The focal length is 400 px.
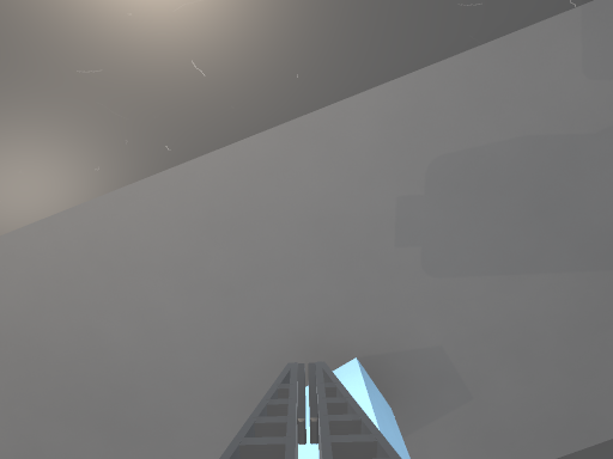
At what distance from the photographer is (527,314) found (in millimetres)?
216

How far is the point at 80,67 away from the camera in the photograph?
0.568 ft

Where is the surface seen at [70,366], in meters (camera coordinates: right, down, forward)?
(-0.122, 0.070, 0.208)

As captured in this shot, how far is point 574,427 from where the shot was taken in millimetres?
236

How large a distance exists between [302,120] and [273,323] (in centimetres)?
10.2

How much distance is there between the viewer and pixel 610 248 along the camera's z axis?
208mm

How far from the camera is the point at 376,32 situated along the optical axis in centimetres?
17.7

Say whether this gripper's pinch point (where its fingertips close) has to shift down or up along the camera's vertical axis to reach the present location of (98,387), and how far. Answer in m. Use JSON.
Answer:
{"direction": "down", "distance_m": 0.044}

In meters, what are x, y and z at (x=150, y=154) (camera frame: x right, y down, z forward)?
(-0.071, -0.034, 0.184)

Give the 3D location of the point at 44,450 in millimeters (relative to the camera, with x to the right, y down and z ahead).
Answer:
(-142, 120, 219)

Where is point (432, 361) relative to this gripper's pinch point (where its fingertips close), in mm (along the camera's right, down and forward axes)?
(69, 33, 110)

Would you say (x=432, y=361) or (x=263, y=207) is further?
(x=432, y=361)

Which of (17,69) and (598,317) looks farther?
(598,317)

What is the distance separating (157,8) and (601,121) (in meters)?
0.21

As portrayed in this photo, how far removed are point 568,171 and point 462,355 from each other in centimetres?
10.8

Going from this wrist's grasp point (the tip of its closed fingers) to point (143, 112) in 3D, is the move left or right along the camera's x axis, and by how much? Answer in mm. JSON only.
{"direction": "left", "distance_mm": 73}

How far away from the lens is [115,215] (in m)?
0.19

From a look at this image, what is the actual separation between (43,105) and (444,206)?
0.19 meters

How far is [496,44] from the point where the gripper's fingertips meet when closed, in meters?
0.16

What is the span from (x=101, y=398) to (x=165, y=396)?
0.03 meters

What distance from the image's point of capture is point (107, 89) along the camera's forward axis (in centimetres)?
17.6

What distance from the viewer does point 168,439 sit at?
0.22 m

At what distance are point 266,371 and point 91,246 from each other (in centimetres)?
10.8

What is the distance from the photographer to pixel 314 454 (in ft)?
0.57

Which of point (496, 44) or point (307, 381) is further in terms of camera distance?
point (307, 381)
